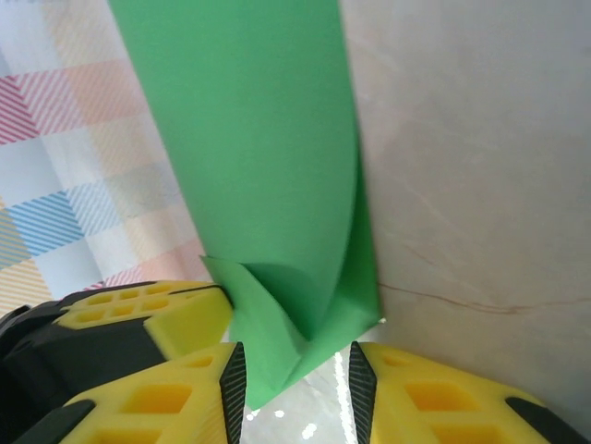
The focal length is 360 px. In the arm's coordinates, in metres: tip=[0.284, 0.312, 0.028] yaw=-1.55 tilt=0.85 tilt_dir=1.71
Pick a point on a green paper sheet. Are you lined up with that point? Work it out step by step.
Green paper sheet: at (245, 79)
Where the gripper would land if lowered vertically: (341, 326)
Error right in the image ≈ -0.037 m
Error up in the image ≈ 0.062 m
Image right, in the arm's axes = (cos(yaw), sin(yaw)) = (cos(-1.55), sin(-1.55)) = (0.021, -1.000)
Image up, in the arm's axes = (-sin(yaw), cos(yaw)) = (1.000, 0.021)
Move = error right × image right + error up × image up = -0.037 × (0.021, -1.000) + 0.062 × (1.000, 0.021) = (0.061, 0.038) m
New position = tip + move = (0.284, 0.312) + (0.061, 0.038) = (0.345, 0.350) m
Distance to move = √(0.061² + 0.038²) = 0.072 m
Lined up (within 0.02 m)? 0.072 ≥ 0.02, so no
